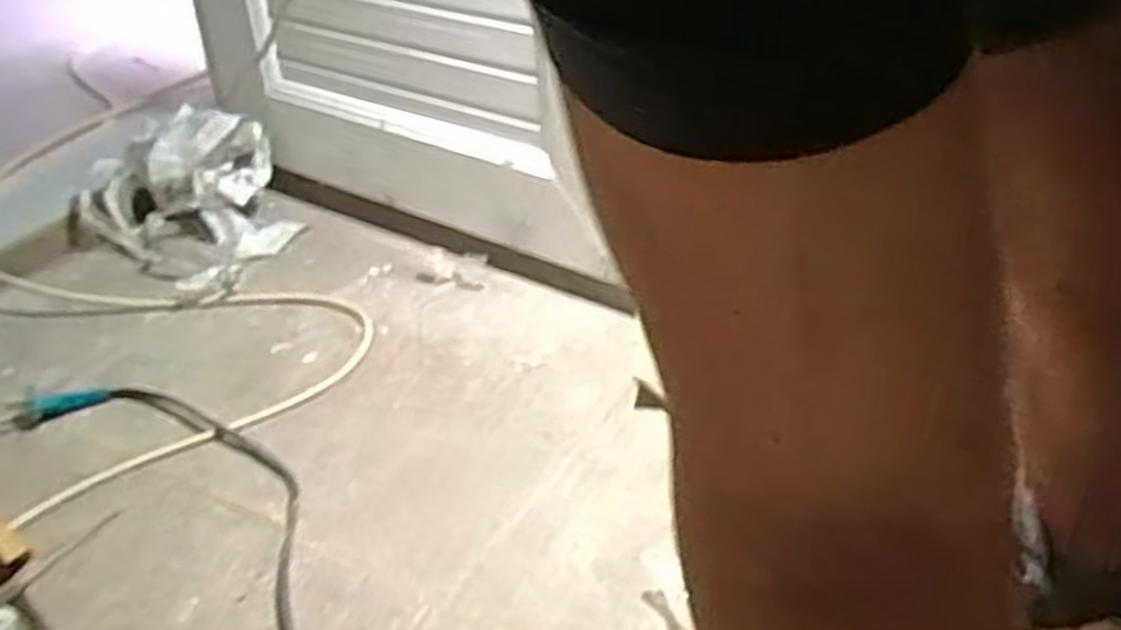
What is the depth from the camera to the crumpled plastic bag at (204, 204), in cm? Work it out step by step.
Edges: (68, 226), (305, 226)
Physical span across the line of sight ≈ 28.2 cm
Span in the image = 305 − 68 = 237 px
Focal length ≈ 1100 px
Distance from the camera = focal length × physical span / span in the image = 1100 × 28.2 / 237 = 130.9 cm
